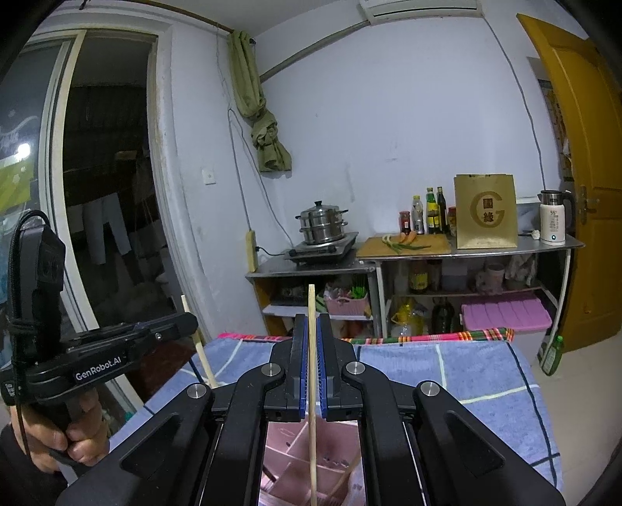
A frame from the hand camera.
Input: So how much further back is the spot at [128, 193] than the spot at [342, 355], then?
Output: It's 7.0 feet farther away.
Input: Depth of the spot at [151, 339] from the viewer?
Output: The spot at [151, 339] sits about 0.4 feet away.
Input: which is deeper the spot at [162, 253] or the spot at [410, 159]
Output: I think the spot at [162, 253].
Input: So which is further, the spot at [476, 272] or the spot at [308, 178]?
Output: The spot at [308, 178], I'd say.
